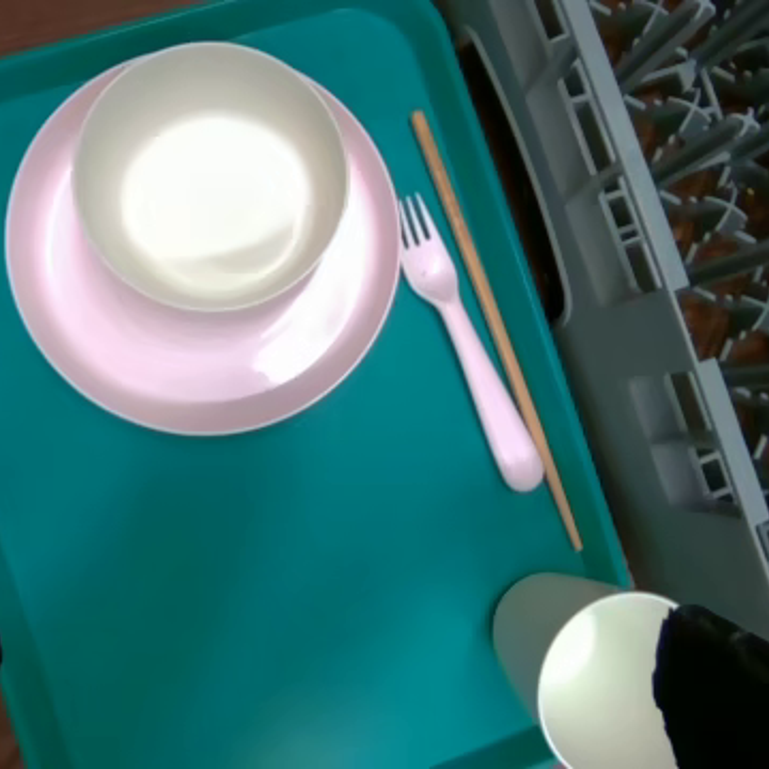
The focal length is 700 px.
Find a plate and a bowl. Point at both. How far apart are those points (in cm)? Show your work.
Plate: at (195, 372), depth ≈ 34.0 cm
Bowl: at (210, 182), depth ≈ 34.4 cm
Offset across the image ≈ 9.4 cm
Depth offset = 34.4 − 34.0 = 0.4 cm
Total distance = √(offset across the image² + depth offset²) = √(9.4² + 0.4²) = 9.4 cm
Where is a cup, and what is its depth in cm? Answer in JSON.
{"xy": [575, 629], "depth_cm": 27.2}
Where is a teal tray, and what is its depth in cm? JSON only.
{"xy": [244, 584], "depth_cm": 34.3}
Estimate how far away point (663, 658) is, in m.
0.094
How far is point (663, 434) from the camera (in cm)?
30.1
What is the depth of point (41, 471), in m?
0.338
